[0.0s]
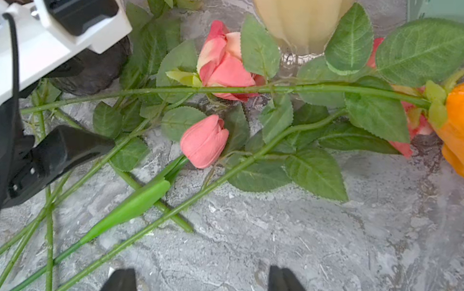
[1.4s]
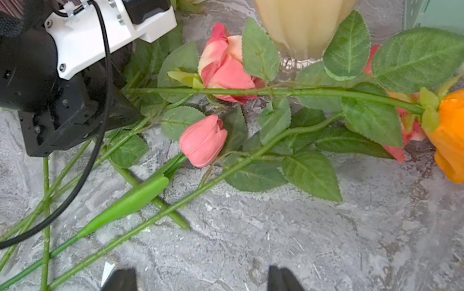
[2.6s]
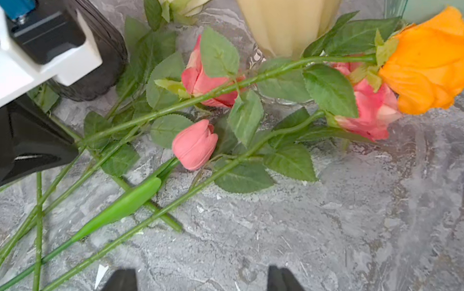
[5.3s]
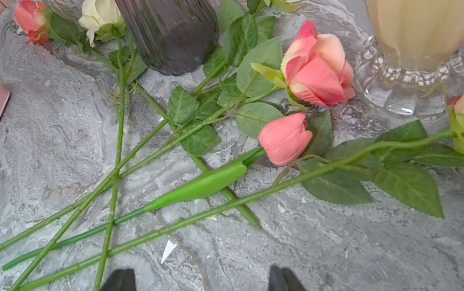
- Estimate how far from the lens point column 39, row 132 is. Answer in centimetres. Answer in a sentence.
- Measured from the camera, point column 39, row 132 is 41.5 cm away.
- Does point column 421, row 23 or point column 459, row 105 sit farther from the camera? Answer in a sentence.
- Of point column 421, row 23 and point column 459, row 105, the more remote from the camera is point column 459, row 105.
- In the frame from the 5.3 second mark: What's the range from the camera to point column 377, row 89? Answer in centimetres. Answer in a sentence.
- The estimated depth of point column 377, row 89 from the camera is 30.1 cm.
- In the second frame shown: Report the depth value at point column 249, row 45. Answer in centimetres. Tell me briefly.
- The camera depth at point column 249, row 45 is 28.2 cm.
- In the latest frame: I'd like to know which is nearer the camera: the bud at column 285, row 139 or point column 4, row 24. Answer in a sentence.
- Comparing how far the bud at column 285, row 139 and point column 4, row 24 are from the camera, the nearer is the bud at column 285, row 139.
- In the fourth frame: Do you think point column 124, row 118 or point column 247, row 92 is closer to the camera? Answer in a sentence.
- Between point column 124, row 118 and point column 247, row 92, the one closer to the camera is point column 247, row 92.
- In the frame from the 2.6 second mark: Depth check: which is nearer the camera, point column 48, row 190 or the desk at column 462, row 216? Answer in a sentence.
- Of point column 48, row 190 and the desk at column 462, row 216, the camera is closer to the desk at column 462, row 216.
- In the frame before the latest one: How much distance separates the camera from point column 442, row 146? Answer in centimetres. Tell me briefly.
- Point column 442, row 146 sits 28.9 cm from the camera.
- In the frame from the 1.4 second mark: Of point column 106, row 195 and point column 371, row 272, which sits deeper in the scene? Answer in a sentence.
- Of point column 106, row 195 and point column 371, row 272, the one sitting further away is point column 106, row 195.
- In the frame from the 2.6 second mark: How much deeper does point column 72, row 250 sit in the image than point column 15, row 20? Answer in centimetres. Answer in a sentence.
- With point column 15, row 20 set to zero depth, point column 72, row 250 sits at 16.9 cm.
